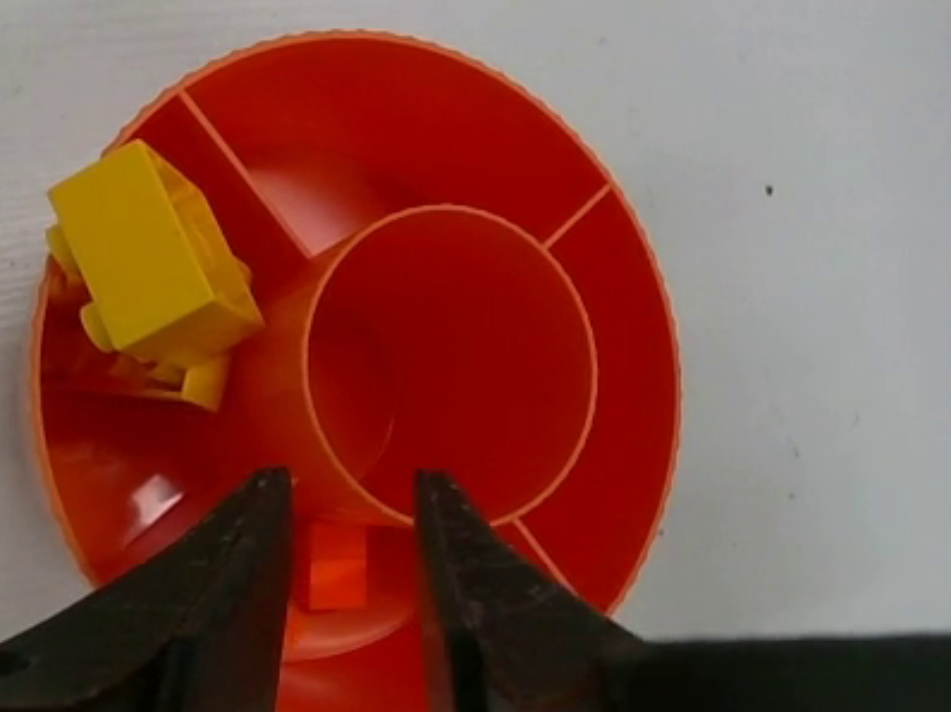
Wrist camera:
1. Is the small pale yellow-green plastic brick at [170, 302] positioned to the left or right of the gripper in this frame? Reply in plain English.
To bring the tool in line with the small pale yellow-green plastic brick at [170, 302], nudge it left.
